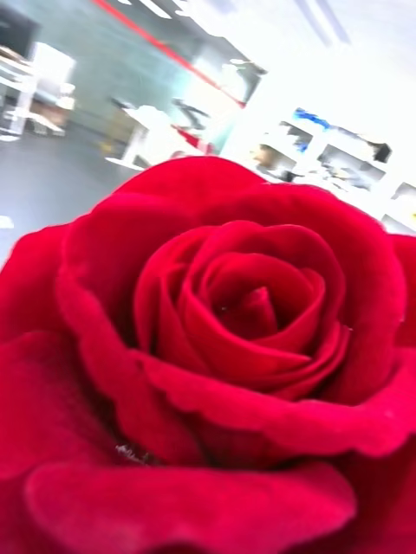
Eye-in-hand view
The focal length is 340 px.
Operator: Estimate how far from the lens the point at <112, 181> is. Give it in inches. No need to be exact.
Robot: 172 inches
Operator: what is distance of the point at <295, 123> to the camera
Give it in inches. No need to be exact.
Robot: 230 inches
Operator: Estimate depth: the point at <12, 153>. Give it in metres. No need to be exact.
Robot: 3.52 metres
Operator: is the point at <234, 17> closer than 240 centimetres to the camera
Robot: no
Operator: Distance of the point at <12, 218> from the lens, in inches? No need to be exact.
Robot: 100 inches
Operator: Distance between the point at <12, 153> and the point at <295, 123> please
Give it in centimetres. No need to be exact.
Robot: 447 centimetres
